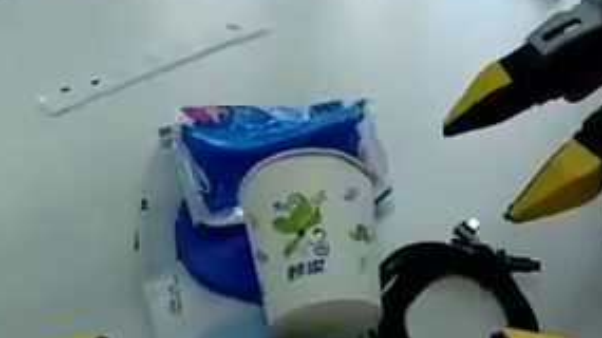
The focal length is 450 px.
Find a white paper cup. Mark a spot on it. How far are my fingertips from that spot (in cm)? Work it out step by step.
Where the fingertips would meet: at (276, 325), depth: about 12.4 cm
White paper cup: at (307, 201), depth: about 20.8 cm
Forward = object depth - fingertip depth = 20.8 - 12.4 = 8.4 cm
Right of the fingertips: about 1.3 cm
Down from the fingertips: about -2.8 cm
Distance = sqrt(forward^2 + right^2 + down^2) = sqrt(8.4^2 + 1.3^2 + (-2.8)^2) = 8.9 cm
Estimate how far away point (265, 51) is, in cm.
50.1
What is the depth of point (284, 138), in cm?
29.1
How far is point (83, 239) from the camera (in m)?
0.273
